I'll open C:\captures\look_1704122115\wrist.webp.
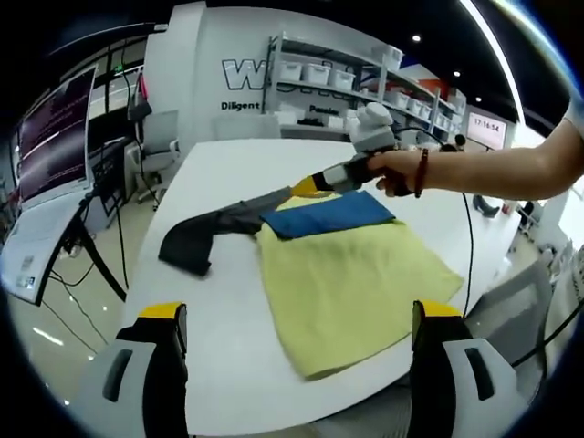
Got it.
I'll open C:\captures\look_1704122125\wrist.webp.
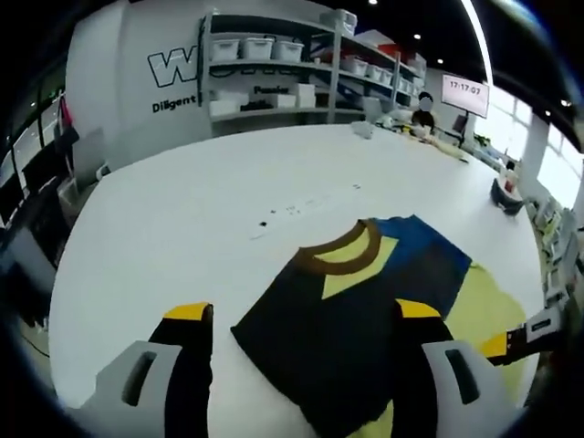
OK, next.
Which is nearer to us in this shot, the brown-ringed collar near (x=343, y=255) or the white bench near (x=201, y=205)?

The brown-ringed collar

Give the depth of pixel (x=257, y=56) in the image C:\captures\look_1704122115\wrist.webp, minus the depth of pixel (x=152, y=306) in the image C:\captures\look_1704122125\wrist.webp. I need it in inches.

68.0 inches

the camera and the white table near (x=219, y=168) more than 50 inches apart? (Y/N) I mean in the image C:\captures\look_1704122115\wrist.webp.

N

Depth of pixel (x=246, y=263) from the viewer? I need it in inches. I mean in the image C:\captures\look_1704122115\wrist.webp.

11.8 inches

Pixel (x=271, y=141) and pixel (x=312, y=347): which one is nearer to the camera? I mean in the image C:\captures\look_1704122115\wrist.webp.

Pixel (x=312, y=347)

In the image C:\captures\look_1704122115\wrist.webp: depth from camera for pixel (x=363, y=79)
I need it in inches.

99.2 inches

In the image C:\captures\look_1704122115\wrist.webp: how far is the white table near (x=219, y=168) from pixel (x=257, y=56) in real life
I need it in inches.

95.0 inches

